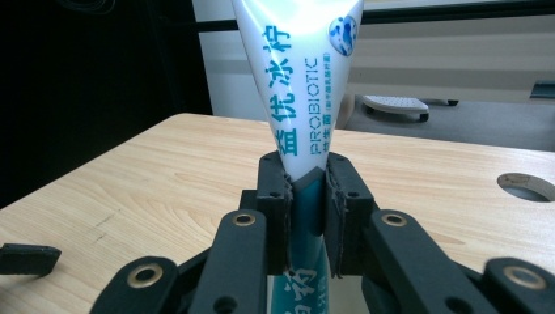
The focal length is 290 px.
Which is more close to camera, the point at (160, 21) or the point at (193, 135)?
=> the point at (193, 135)
The point at (282, 295) nearer to the lens than the point at (115, 25)? Answer yes or no.
=> yes
For my depth test, please say which of the point at (381, 55) and the point at (202, 85) is the farther object.
=> the point at (202, 85)
Checking: how far is the point at (172, 25) from my camera right now (feet)? No need to be exact.
=> approx. 4 feet
